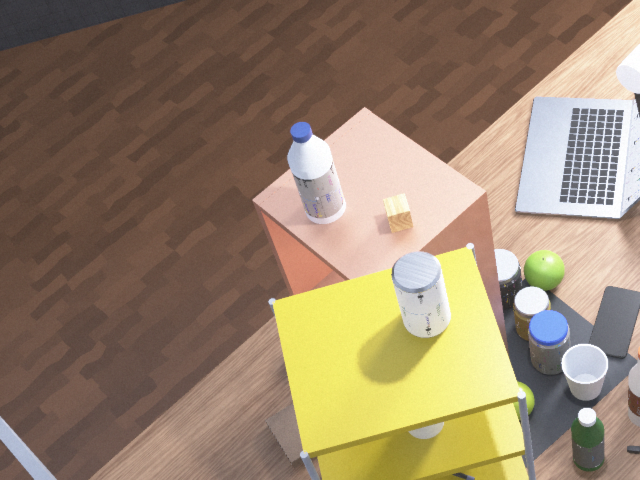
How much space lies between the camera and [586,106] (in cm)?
265.7

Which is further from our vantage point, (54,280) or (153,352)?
(54,280)

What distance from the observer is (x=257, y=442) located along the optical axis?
2343mm

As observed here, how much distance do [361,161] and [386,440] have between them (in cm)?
46.2

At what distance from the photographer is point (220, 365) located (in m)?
2.465

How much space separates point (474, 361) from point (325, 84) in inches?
101.33

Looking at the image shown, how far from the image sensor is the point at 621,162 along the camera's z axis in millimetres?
2549

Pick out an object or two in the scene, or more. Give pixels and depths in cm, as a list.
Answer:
- jar (548, 341): 220.5 cm
- phone (616, 321): 233.2 cm

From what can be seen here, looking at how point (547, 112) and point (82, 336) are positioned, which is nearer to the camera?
point (547, 112)

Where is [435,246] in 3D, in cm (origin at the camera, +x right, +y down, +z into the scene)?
(17.7, 1.0, 182.7)

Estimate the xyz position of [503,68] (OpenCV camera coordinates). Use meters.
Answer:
(0.610, -0.570, 3.952)

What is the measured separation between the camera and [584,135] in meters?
2.610

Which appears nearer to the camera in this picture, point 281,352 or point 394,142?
point 394,142

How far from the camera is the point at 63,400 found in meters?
3.530

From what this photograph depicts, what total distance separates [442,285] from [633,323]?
0.887 m

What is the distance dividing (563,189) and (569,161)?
0.253 feet

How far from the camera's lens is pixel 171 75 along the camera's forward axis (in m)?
4.244

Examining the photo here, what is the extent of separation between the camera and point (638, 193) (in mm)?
2419
